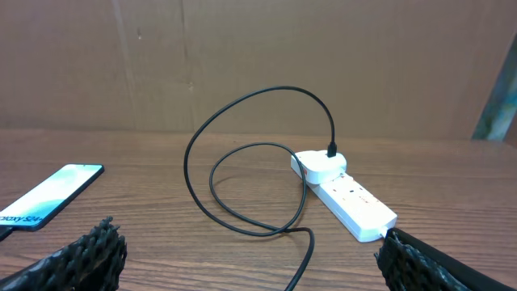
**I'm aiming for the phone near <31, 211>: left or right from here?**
left

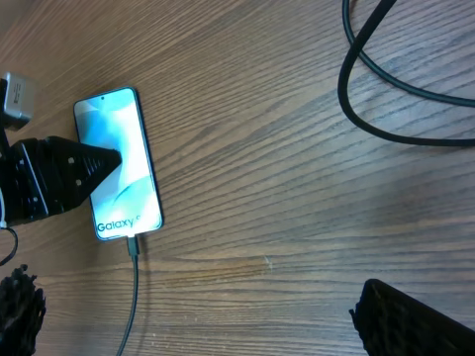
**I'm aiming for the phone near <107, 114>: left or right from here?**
left

